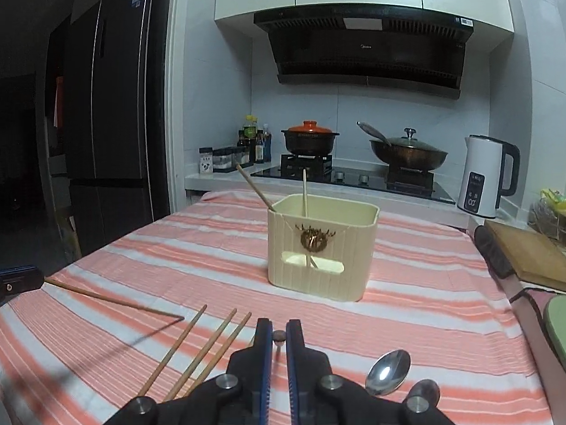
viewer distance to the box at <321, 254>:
39.7cm.
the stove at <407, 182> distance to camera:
96.5cm.
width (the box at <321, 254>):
15.8cm.
